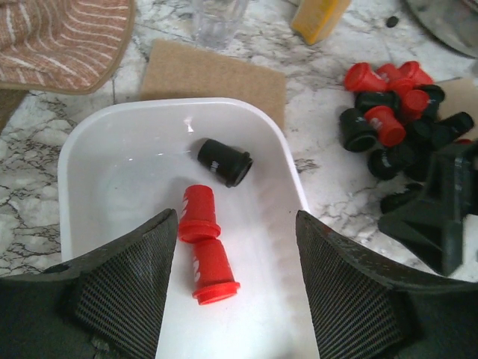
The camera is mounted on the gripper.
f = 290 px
1. Do you have the storage basket in sight?
Yes.
